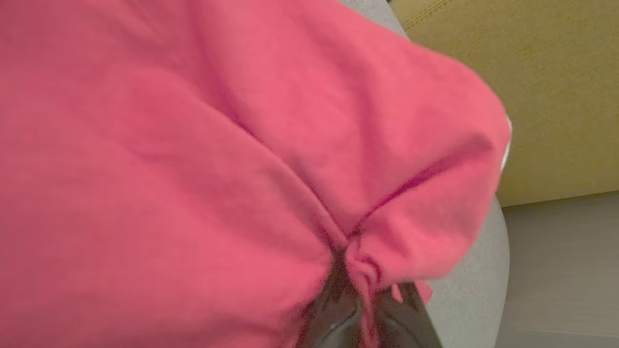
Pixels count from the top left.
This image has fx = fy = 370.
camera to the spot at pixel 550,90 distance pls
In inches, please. 13.0 inches
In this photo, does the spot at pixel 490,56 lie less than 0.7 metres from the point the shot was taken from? yes
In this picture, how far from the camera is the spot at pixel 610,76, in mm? 294 millimetres
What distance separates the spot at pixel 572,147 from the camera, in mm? 349 millimetres
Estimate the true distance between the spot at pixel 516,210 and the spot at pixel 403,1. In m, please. 0.313 metres
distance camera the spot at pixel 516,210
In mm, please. 489 millimetres
